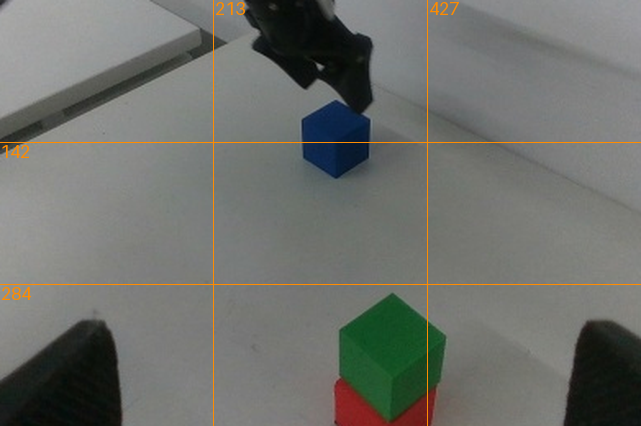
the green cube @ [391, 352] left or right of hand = right
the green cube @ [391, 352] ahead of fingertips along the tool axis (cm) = 30.0
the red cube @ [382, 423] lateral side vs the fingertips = right
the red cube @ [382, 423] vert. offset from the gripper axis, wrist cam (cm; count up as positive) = -24.7
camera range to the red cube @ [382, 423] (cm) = 49.1
